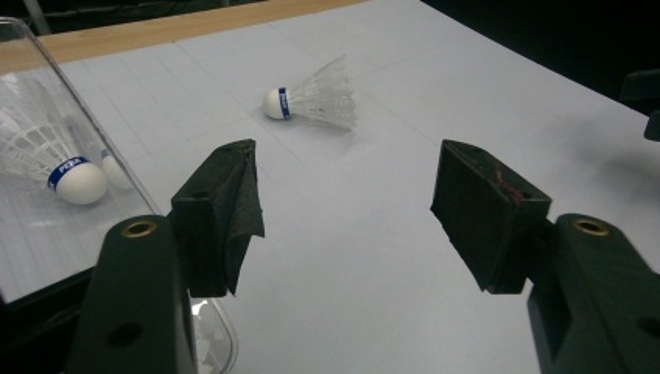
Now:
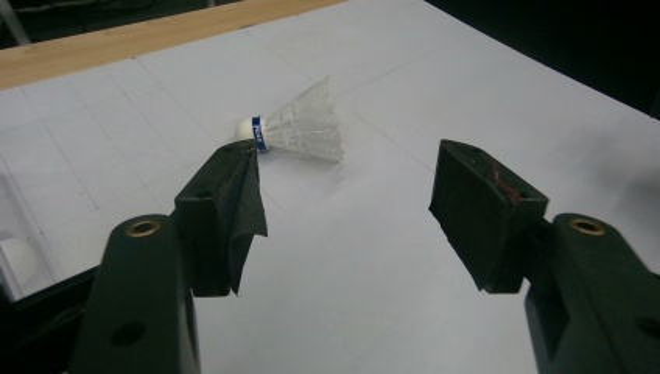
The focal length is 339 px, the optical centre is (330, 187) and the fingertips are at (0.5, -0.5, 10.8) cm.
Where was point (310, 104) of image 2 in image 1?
[329, 76]
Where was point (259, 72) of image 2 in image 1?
[281, 57]
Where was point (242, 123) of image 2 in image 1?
[269, 93]
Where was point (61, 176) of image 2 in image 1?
[119, 129]
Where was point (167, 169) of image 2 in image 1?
[205, 128]
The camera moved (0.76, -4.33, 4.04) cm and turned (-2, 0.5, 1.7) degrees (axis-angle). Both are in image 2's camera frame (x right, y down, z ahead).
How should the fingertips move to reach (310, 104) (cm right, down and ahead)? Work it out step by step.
Same point in image 1: (329, 76)
Lens distortion: small
With the camera's turn undone = (329, 76) rotated by (2, -0.5, -1.7) degrees = (323, 63)
Parallax in y = 63 − 104 = -41 px
Pixels from centre = 63 − 187 = -124 px
Depth = (focal length × move down − pixels from centre × move ahead) ÷ parallax = (339 × (-4.33) − (-124) × 4.04) ÷ (-41) = (-1467.87 − (-500.96)) ÷ (-41) = -966.91 ÷ (-41) = 23.6 cm
Right of the camera = (x − centre x) × depth ÷ focal length = (310 − 330) × 23.6 ÷ 339 = -1.4 cm
Down from the camera = (y − centre y) × depth ÷ focal length = (104 − 187) × 23.6 ÷ 339 = -5.8 cm
Offset = (right, down, depth) − fingertips = (-1.4, -5.8, 23.6) − (0.5, -0.5, 10.8) = (-1.9, -5.3, 12.8) cm
Between the fingers? no
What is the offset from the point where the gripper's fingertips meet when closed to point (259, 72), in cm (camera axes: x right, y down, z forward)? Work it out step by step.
Same point in image 1: (281, 57)
Lens distortion: small
With the camera's turn undone = (281, 57) rotated by (2, -0.5, -1.7) degrees = (273, 45)
Parallax in y = 45 − 72 = -27 px
Pixels from centre = 45 − 187 = -142 px
Depth = (focal length × move down − pixels from centre × move ahead) ÷ parallax = (339 × (-4.33) − (-142) × 4.04) ÷ (-27) = (-1467.87 − (-573.68)) ÷ (-27) = -894.19 ÷ (-27) = 33.1 cm
Right of the camera = (x − centre x) × depth ÷ focal length = (259 − 330) × 33.1 ÷ 339 = -6.9 cm
Down from the camera = (y − centre y) × depth ÷ focal length = (72 − 187) × 33.1 ÷ 339 = -11.2 cm
Offset = (right, down, depth) − fingertips = (-6.9, -11.2, 33.1) − (0.5, -0.5, 10.8) = (-7.4, -10.7, 22.3) cm
Between the fingers? no
